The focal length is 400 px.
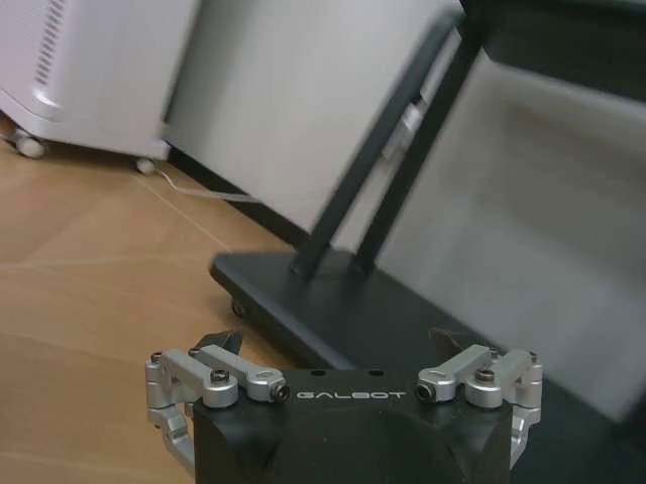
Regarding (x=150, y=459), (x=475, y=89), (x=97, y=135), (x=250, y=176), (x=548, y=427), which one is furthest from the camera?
(x=250, y=176)

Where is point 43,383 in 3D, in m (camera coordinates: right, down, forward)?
(-0.274, 0.137, 0.391)

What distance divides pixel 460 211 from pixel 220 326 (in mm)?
543

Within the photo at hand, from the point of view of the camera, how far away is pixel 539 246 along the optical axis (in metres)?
0.76

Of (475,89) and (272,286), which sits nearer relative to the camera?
(272,286)

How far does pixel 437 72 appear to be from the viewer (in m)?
0.84

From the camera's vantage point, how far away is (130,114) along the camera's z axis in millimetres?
982

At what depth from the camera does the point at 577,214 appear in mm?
724

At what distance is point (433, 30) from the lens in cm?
61.4

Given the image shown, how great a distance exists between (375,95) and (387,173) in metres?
0.19

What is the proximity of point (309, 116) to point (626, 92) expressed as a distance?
664 mm

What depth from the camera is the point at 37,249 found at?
586 mm

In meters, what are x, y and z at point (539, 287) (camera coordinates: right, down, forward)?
(0.428, 0.081, 0.760)

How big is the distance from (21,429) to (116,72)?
820 mm

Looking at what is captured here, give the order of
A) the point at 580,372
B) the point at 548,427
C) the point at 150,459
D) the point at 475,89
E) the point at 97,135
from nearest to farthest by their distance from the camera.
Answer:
the point at 150,459, the point at 548,427, the point at 580,372, the point at 475,89, the point at 97,135

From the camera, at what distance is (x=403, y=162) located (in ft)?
2.53

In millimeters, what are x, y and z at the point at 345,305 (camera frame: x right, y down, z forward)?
(45, 98, 658)

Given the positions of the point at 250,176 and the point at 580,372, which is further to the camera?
the point at 250,176

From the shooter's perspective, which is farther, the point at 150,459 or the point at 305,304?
the point at 305,304

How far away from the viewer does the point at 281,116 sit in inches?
42.62

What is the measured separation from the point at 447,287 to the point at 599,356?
11.48 inches

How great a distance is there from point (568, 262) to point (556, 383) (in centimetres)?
22.8

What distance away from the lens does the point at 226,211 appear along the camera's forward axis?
43.95 inches
